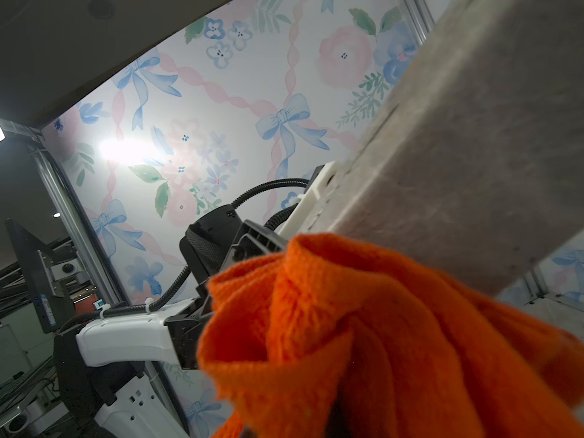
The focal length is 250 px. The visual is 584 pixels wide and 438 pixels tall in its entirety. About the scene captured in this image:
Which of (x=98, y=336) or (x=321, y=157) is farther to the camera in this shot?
(x=321, y=157)

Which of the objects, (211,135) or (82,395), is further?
(211,135)

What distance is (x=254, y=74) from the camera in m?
0.614

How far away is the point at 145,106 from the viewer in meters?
0.635

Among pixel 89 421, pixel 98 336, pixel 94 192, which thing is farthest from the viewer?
pixel 94 192

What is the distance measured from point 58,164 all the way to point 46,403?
538 millimetres

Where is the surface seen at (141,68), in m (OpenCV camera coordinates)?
(-0.377, -0.352, 0.627)

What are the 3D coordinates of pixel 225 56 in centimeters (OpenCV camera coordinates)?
(-16.5, -37.5, 61.2)

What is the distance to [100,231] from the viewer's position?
26.85 inches

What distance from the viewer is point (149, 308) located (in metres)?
0.331

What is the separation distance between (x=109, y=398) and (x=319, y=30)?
79.5 centimetres

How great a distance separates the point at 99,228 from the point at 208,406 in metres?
0.546

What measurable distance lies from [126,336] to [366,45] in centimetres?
73.8

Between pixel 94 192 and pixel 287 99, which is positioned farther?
pixel 94 192

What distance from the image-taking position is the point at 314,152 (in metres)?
0.625

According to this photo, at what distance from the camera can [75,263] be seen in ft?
2.165

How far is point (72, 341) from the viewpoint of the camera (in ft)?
1.113

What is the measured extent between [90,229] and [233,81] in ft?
1.744

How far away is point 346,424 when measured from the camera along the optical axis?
0.066m

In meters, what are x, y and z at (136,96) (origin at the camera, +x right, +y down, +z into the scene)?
(-0.393, -0.290, 0.635)

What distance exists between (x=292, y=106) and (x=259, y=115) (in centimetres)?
8.6

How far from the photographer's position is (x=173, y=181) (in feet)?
2.120

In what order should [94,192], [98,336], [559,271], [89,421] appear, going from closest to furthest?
1. [98,336]
2. [89,421]
3. [559,271]
4. [94,192]
